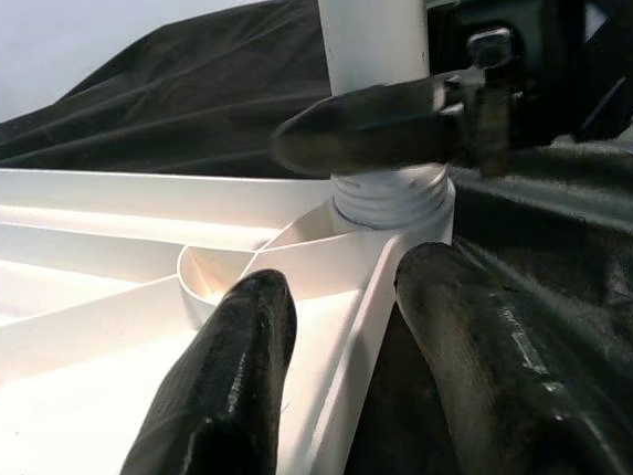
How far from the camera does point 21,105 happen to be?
0.483m

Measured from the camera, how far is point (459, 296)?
7.5 cm

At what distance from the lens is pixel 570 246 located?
0.192 meters

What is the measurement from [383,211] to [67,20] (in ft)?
1.653

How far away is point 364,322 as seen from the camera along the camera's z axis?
0.458 feet

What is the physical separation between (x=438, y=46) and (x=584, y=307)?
11.2 cm

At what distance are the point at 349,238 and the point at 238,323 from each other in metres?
0.103

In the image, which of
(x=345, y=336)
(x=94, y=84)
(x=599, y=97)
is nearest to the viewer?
(x=599, y=97)

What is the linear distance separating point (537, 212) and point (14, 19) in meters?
0.535

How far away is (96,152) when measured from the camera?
356mm

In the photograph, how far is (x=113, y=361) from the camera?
182 millimetres

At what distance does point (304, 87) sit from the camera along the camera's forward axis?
350 mm

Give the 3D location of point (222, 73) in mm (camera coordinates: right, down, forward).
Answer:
(-87, -152, 407)

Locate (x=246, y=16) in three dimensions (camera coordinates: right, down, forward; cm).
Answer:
(-8.1, -25.8, 51.0)

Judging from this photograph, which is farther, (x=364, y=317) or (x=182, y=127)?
(x=182, y=127)

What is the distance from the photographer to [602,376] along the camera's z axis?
153mm

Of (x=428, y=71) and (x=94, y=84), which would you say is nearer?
(x=428, y=71)

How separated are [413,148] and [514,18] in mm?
45

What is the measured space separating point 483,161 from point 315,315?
84 mm

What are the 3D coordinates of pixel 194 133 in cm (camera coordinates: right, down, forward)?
(-9.3, -8.0, 33.9)

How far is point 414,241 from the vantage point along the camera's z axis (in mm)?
172

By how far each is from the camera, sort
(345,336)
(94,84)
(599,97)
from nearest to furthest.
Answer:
(599,97)
(345,336)
(94,84)

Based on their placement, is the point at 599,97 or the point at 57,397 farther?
the point at 57,397
